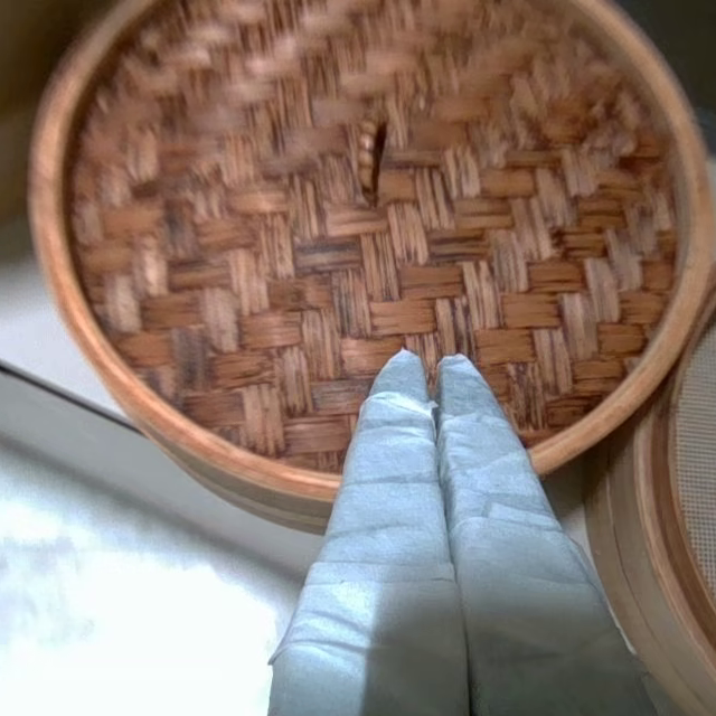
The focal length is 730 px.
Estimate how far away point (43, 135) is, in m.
0.287
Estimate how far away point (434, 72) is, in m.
0.305
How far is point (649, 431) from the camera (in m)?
0.293
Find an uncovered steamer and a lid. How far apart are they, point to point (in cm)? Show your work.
Uncovered steamer: at (633, 581), depth ≈ 30.1 cm
Lid: at (366, 224), depth ≈ 28.3 cm
Offset across the image ≈ 18.0 cm
Depth offset = 30.1 − 28.3 = 1.8 cm
Distance = √(offset across the image² + depth offset²) = √(18.0² + 1.8²) = 18.1 cm
